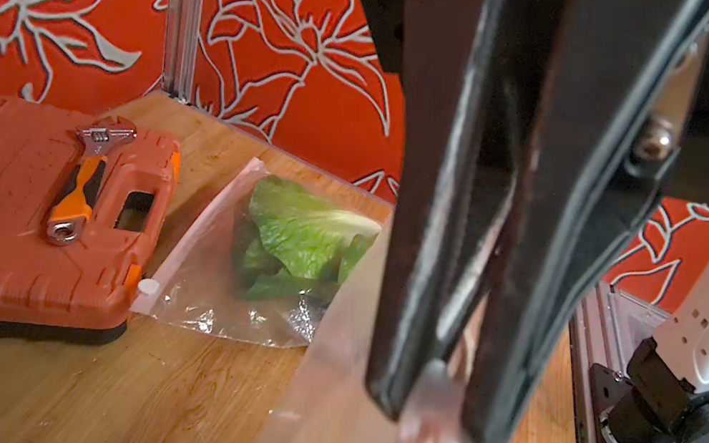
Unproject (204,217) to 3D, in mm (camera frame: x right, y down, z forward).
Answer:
(-147, -4, 515)

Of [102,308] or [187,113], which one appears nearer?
[102,308]

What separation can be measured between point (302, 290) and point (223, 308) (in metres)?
0.075

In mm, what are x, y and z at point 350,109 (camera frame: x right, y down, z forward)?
(-1, -170, 786)

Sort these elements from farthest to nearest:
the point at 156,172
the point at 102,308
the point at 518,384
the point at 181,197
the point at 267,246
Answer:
1. the point at 181,197
2. the point at 156,172
3. the point at 267,246
4. the point at 102,308
5. the point at 518,384

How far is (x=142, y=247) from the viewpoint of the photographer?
18.79 inches

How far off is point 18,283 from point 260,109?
0.498m

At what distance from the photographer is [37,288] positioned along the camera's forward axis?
41.0 cm

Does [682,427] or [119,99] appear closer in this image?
[682,427]

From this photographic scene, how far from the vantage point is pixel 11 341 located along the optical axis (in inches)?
16.94

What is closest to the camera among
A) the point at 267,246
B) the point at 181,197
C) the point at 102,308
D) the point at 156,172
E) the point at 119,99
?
the point at 102,308

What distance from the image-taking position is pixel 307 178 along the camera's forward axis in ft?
2.458

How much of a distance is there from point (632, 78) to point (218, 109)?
2.827ft

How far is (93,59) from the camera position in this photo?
68.8 cm

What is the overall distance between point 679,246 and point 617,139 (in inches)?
30.79

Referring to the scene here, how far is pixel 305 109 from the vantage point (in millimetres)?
816

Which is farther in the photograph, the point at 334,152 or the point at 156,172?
the point at 334,152

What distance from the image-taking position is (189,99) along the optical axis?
0.872 meters

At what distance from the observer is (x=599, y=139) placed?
0.071m

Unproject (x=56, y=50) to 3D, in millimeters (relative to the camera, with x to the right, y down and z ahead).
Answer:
(-349, -191, 628)

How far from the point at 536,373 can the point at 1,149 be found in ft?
1.877

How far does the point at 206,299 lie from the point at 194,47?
1.725ft

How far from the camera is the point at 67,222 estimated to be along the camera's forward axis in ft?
1.491
